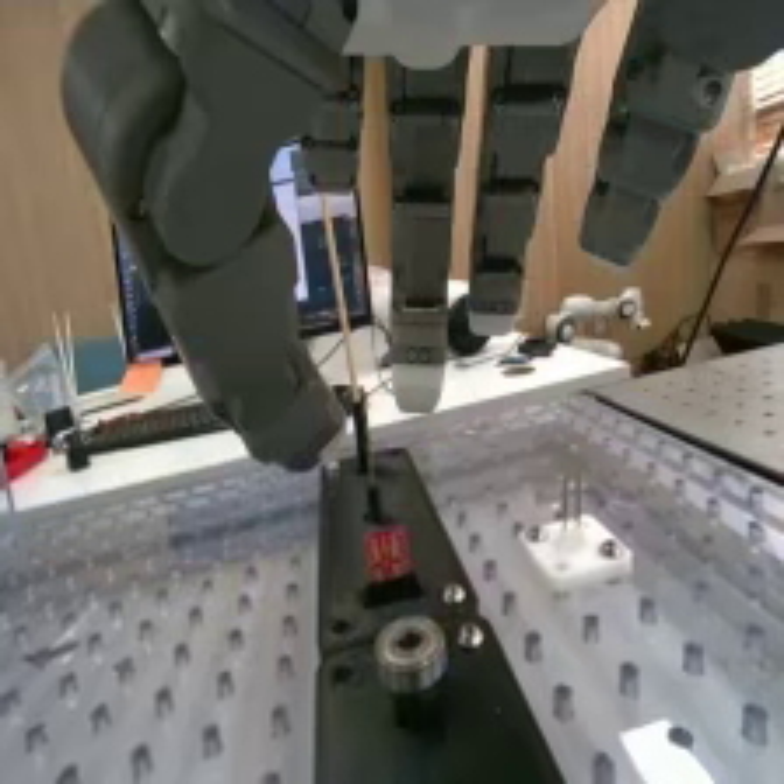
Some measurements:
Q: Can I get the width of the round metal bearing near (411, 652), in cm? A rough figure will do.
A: ~2 centimeters
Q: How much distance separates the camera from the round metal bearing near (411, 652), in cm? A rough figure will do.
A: ~15 centimeters
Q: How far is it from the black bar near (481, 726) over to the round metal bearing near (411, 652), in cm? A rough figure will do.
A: ~3 centimeters
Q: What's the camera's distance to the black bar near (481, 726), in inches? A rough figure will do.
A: ~6 inches
